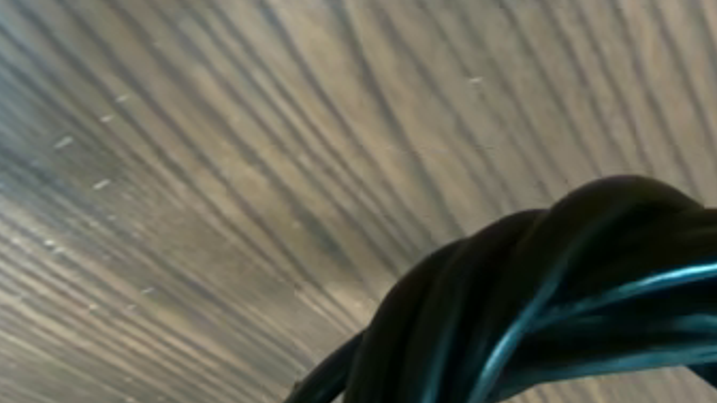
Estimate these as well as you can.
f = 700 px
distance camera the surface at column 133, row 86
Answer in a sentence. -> Relative to the camera, the surface at column 133, row 86 sits at a depth of 5.5 in.
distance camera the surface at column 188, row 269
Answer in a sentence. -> Relative to the camera, the surface at column 188, row 269 sits at a depth of 6.9 in.
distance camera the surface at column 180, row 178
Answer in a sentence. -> Relative to the camera, the surface at column 180, row 178 sits at a depth of 6.2 in.
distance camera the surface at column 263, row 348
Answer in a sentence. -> Relative to the camera, the surface at column 263, row 348 sits at a depth of 8.0 in.
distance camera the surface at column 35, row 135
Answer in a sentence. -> Relative to the camera, the surface at column 35, row 135 sits at a depth of 5.5 in.
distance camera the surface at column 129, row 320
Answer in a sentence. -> Relative to the camera, the surface at column 129, row 320 sits at a depth of 7.1 in.
